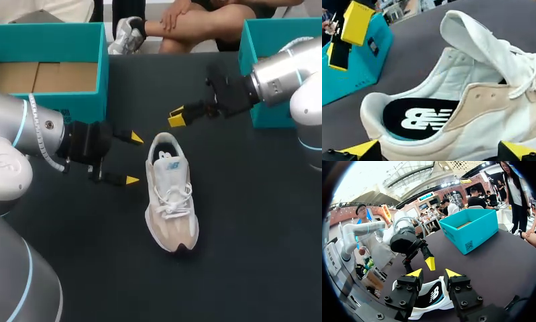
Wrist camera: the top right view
* **more distant of the white logo at column 418, row 118 / the shoe at column 504, row 101:** the white logo
* **camera-to-point column 356, row 73 distance:** 41.9 centimetres
* **point column 412, row 132 camera range:** 15.2 centimetres
* **point column 429, row 145 distance from viewpoint:** 13.1 centimetres
* **more remote of point column 468, row 156 and point column 502, row 152:** point column 468, row 156
* **distance between the shoe at column 504, row 101 and the white logo at column 418, row 118:** 8.9 centimetres
* **depth reading for point column 399, row 91:** 36.6 centimetres
